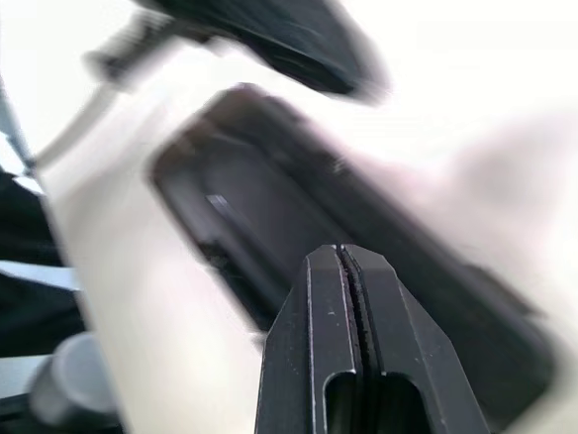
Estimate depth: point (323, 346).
0.060 metres
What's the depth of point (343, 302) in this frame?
0.069 metres
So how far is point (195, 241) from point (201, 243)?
0.004 metres
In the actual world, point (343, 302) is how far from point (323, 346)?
0.011 metres
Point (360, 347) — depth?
0.062 metres
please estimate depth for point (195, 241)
0.187 metres
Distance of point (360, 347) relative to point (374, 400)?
0.008 metres
